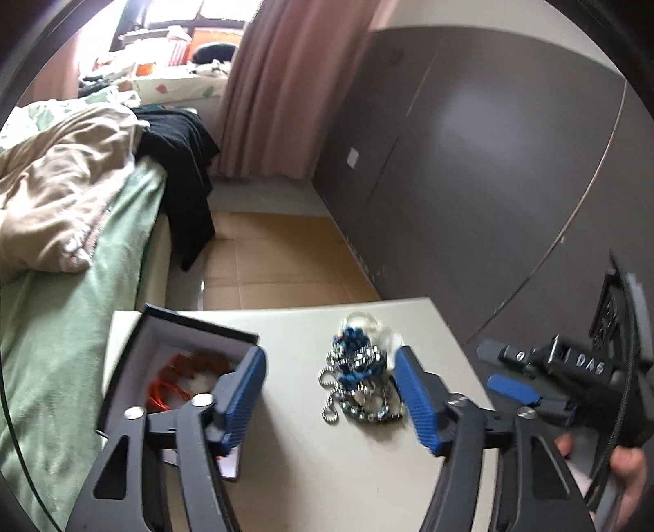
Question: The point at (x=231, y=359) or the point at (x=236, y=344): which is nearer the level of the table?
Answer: point at (x=231, y=359)

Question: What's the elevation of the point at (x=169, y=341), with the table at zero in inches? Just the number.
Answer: 0.8

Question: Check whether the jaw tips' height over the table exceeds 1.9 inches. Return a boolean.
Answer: True

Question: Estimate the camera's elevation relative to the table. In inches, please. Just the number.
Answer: 8.9

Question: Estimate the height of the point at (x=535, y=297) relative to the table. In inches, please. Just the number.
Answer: 1.6

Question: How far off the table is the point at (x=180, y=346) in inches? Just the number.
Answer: 0.7

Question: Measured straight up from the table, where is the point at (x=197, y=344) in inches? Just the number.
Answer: 1.1

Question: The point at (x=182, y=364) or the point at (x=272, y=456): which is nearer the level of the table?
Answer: point at (x=272, y=456)

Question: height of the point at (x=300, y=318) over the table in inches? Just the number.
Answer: 0.0

